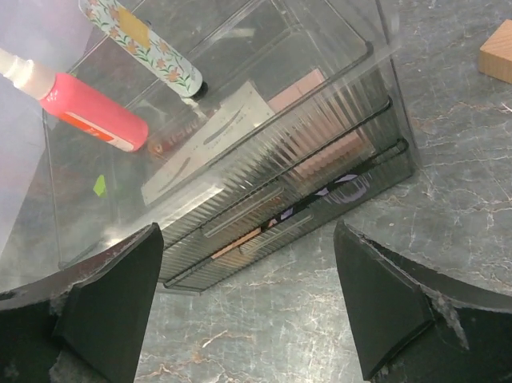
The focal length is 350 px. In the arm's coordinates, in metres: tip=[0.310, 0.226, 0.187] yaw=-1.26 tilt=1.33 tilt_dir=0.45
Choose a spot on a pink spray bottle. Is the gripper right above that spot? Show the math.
Pink spray bottle: pixel (85, 111)
Going straight down, the gripper lands at: (354, 284)
Offset right in the image ≈ -0.143 m
Offset up in the image ≈ 0.116 m
Image right, in the arm's axes = (cos(yaw), sin(yaw)) = (cos(-1.26), sin(-1.26)) = (0.306, -0.952)
Image up, in the arm's axes = (-sin(yaw), cos(yaw)) = (0.952, 0.306)
Move = offset right × image right + offset up × image up = -0.143 × (0.306, -0.952) + 0.116 × (0.952, 0.306) = (0.067, 0.172) m
Target = tip + move = (0.310, 0.226) + (0.067, 0.172) = (0.377, 0.398) m
Length of the move = √(0.067² + 0.172²) = 0.185 m
Lined up (within 0.02 m)? 0.185 ≥ 0.02, so no
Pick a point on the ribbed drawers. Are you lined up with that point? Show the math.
Ribbed drawers: pixel (295, 197)
Going straight down, the gripper lands at: (354, 284)
Offset right in the image ≈ -0.018 m
Offset up in the image ≈ 0.057 m
Image right, in the arm's axes = (cos(yaw), sin(yaw)) = (cos(-1.26), sin(-1.26)) = (0.306, -0.952)
Image up, in the arm's axes = (-sin(yaw), cos(yaw)) = (0.952, 0.306)
Move = offset right × image right + offset up × image up = -0.018 × (0.306, -0.952) + 0.057 × (0.952, 0.306) = (0.049, 0.035) m
Target = tip + move = (0.310, 0.226) + (0.049, 0.035) = (0.359, 0.261) m
Length of the move = √(0.049² + 0.035²) = 0.060 m
Lined up (within 0.02 m)? 0.060 ≥ 0.02, so no
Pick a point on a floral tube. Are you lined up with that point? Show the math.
Floral tube: pixel (146, 44)
Going straight down, the gripper lands at: (354, 284)
Offset right in the image ≈ -0.074 m
Offset up in the image ≈ 0.141 m
Image right, in the arm's axes = (cos(yaw), sin(yaw)) = (cos(-1.26), sin(-1.26)) = (0.306, -0.952)
Image up, in the arm's axes = (-sin(yaw), cos(yaw)) = (0.952, 0.306)
Move = offset right × image right + offset up × image up = -0.074 × (0.306, -0.952) + 0.141 × (0.952, 0.306) = (0.112, 0.114) m
Target = tip + move = (0.310, 0.226) + (0.112, 0.114) = (0.422, 0.340) m
Length of the move = √(0.112² + 0.114²) = 0.160 m
Lined up (within 0.02 m)? 0.160 ≥ 0.02, so no
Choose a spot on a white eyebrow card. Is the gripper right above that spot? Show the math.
White eyebrow card: pixel (205, 144)
Going straight down, the gripper lands at: (354, 284)
Offset right in the image ≈ -0.099 m
Offset up in the image ≈ 0.121 m
Image right, in the arm's axes = (cos(yaw), sin(yaw)) = (cos(-1.26), sin(-1.26)) = (0.306, -0.952)
Image up, in the arm's axes = (-sin(yaw), cos(yaw)) = (0.952, 0.306)
Move = offset right × image right + offset up × image up = -0.099 × (0.306, -0.952) + 0.121 × (0.952, 0.306) = (0.085, 0.131) m
Target = tip + move = (0.310, 0.226) + (0.085, 0.131) = (0.395, 0.357) m
Length of the move = √(0.085² + 0.131²) = 0.156 m
Lined up (within 0.02 m)? 0.156 ≥ 0.02, so no
